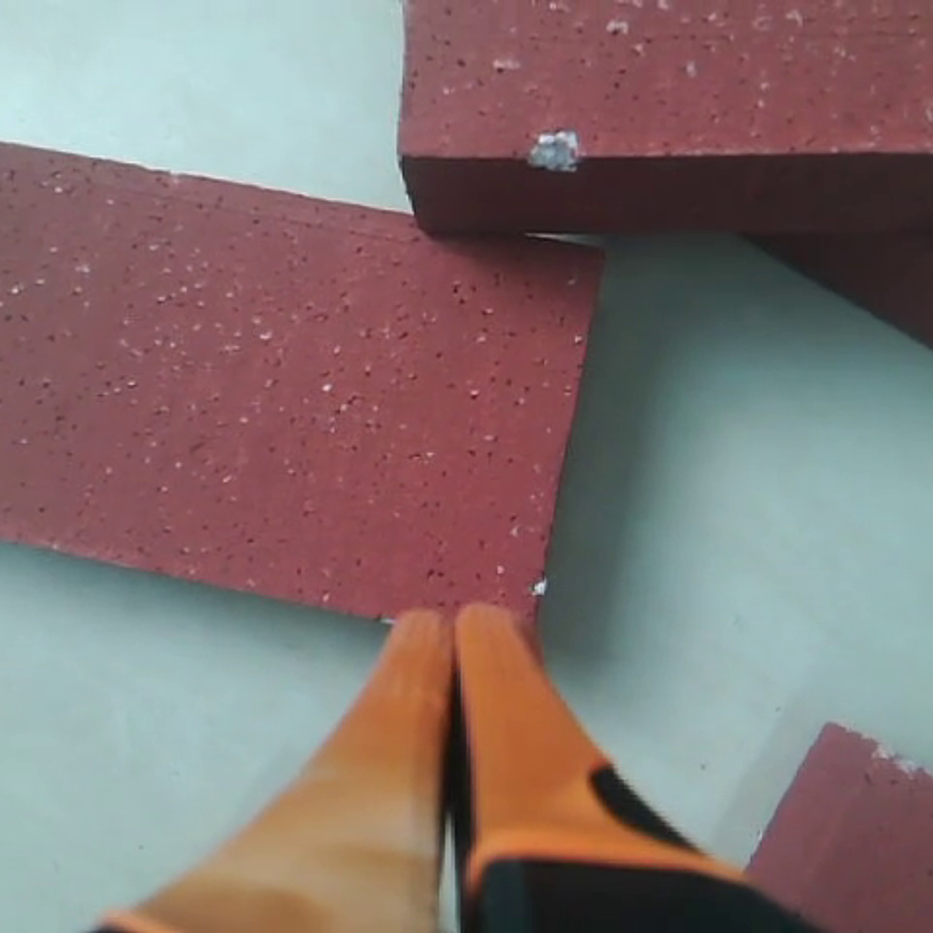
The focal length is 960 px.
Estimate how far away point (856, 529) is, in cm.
30.7
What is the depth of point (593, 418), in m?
0.319
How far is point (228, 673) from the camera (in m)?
0.312
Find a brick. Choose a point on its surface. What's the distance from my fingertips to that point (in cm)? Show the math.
Where the fingertips would meet: at (459, 680), depth: about 12.0 cm
Brick: at (236, 387), depth: about 27.8 cm
Forward = object depth - fingertip depth = 27.8 - 12.0 = 15.8 cm
Right of the fingertips: about -6.6 cm
Down from the fingertips: about -4.3 cm
Distance = sqrt(forward^2 + right^2 + down^2) = sqrt(15.8^2 + (-6.6)^2 + (-4.3)^2) = 17.7 cm
